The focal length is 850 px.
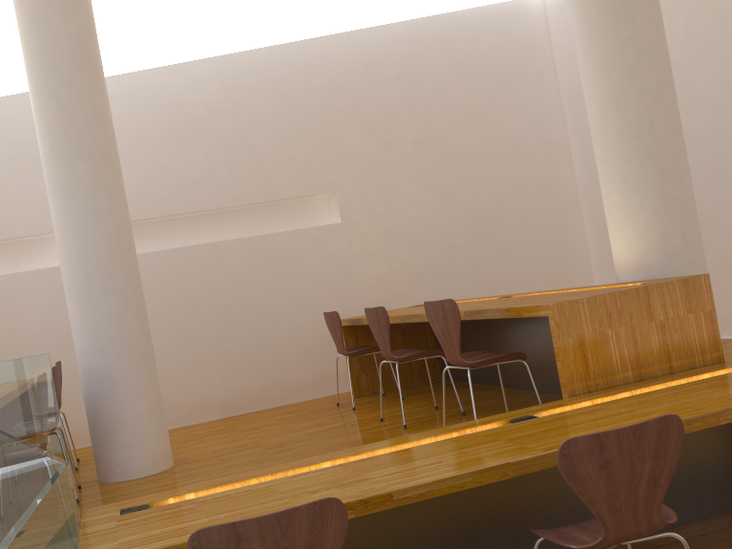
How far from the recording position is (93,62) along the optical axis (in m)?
4.72

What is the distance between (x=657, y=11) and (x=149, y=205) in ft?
13.0

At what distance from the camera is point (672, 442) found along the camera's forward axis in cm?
231

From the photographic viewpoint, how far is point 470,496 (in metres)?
3.20

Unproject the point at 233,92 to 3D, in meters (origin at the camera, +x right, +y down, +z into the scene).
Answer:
(-1.07, -1.47, 6.81)

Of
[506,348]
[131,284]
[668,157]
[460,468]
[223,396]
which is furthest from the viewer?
[223,396]

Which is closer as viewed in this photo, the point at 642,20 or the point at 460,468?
the point at 460,468

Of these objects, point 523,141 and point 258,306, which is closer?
point 258,306

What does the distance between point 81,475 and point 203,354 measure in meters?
1.75

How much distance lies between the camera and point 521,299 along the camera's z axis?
14.3 feet

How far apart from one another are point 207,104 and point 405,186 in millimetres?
1767

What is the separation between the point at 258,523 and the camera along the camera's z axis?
195 cm

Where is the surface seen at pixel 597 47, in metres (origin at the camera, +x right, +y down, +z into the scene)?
(1.13, -1.11, 4.22)

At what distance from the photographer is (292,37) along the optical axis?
23.4 feet

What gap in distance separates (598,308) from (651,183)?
96cm

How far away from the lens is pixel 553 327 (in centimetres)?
345

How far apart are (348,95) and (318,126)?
0.39 metres

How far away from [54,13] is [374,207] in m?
3.18

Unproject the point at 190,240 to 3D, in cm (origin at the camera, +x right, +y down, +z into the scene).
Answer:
(-143, -28, 684)

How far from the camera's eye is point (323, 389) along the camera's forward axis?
22.5 feet

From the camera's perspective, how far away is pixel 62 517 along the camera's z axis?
248 centimetres

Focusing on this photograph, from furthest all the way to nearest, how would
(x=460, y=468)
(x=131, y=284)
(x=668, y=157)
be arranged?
(x=131, y=284), (x=668, y=157), (x=460, y=468)
